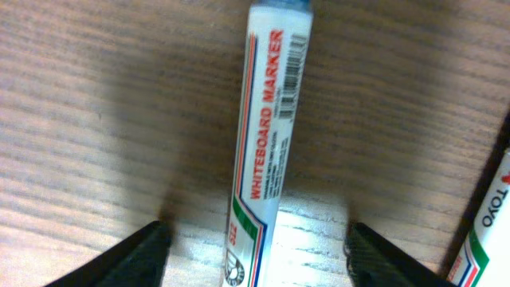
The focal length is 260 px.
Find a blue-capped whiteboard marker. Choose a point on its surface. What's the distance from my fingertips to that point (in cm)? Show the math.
Where the fingertips would meet: at (254, 235), depth ≈ 9.5 cm
Blue-capped whiteboard marker: at (267, 143), depth ≈ 6.9 cm
Forward = object depth - fingertip depth = 6.9 - 9.5 = -2.6 cm
Right of the fingertips ≈ 0.4 cm
Down from the fingertips ≈ -3.4 cm
Straight-line distance = √(forward² + right² + down²) = √((-2.6)² + 0.4² + (-3.4)²) = 4.3 cm
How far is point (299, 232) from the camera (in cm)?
9.5
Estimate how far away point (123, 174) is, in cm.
8.9
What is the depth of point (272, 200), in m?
0.075
